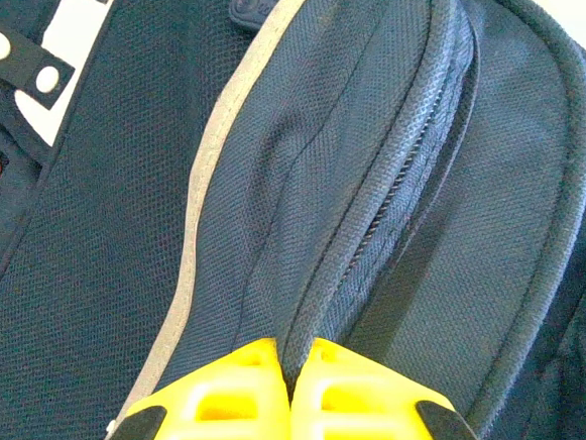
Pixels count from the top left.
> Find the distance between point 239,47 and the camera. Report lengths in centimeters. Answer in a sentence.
Point 239,47 has a depth from the camera of 12.4 cm.
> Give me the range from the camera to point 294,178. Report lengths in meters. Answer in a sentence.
The z-distance from the camera to point 294,178 is 0.100 m.
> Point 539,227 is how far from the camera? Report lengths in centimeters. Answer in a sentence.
In camera coordinates, point 539,227 has a depth of 9.4 cm.
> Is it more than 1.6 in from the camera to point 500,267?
yes
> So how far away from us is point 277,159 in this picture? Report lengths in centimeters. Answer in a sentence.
In this image, the depth of point 277,159 is roughly 10.3 cm.
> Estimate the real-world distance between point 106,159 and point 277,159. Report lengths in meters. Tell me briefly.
Straight-line distance, point 106,159 to point 277,159: 0.078 m.
